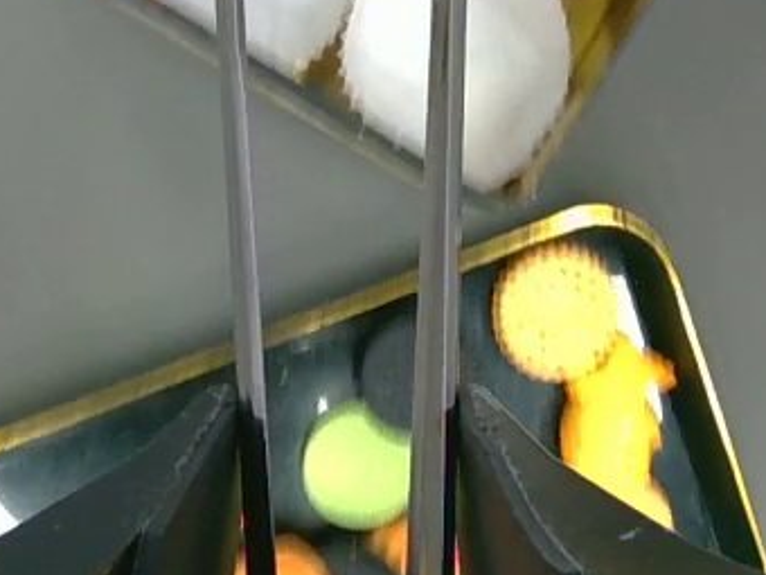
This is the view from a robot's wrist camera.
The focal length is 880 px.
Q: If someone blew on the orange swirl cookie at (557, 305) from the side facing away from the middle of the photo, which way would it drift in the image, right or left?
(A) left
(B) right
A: (A) left
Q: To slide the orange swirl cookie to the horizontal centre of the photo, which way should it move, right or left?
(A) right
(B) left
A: (B) left
